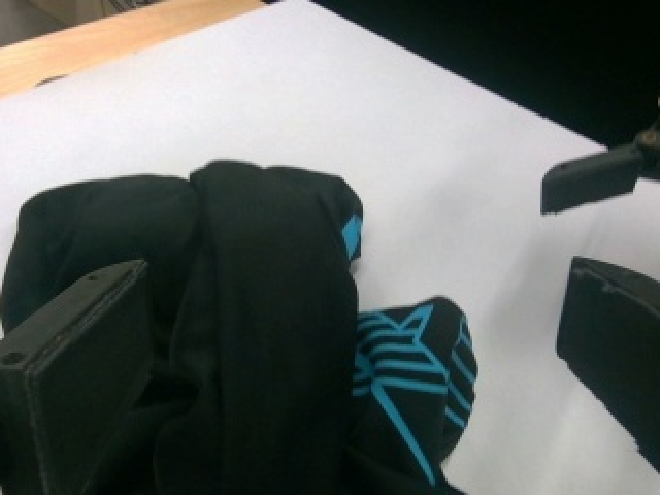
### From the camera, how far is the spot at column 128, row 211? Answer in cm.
16.3

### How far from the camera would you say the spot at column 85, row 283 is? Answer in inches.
3.2

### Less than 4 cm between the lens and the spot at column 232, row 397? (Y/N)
N

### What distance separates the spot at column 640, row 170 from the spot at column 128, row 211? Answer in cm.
21.4

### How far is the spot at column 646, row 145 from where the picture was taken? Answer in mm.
195

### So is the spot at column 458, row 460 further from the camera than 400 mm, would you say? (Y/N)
N

